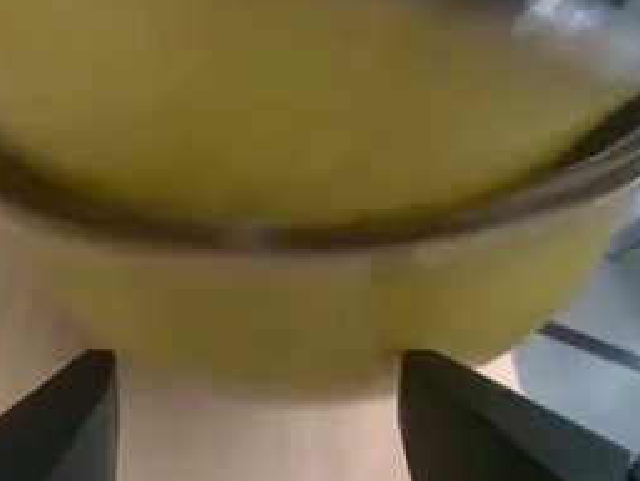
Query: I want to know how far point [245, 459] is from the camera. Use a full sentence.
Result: Measured from the camera, point [245, 459] is 17.5 centimetres away.
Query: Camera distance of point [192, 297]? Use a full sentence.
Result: In this image, the depth of point [192, 297] is roughly 10.1 centimetres.
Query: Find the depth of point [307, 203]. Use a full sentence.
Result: The camera depth at point [307, 203] is 9.7 centimetres.
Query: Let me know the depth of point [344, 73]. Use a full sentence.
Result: The image puts point [344, 73] at a depth of 8.7 centimetres.
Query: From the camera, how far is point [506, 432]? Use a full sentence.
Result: The range from the camera to point [506, 432] is 8.3 centimetres.
